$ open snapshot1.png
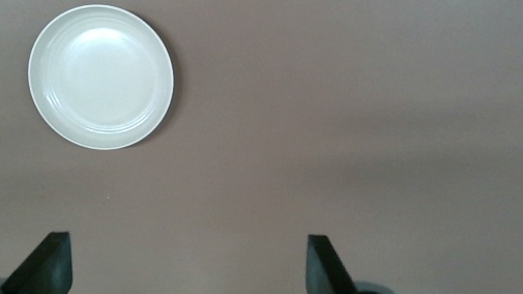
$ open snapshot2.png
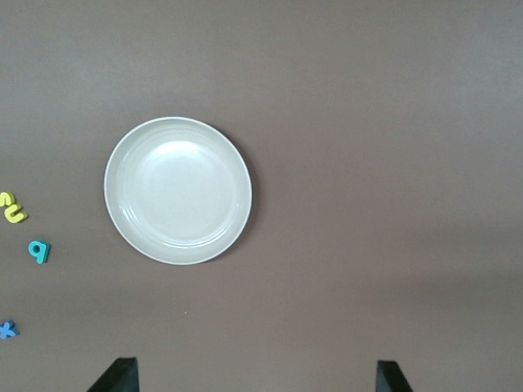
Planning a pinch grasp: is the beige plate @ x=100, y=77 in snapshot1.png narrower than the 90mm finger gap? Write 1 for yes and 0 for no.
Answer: 0
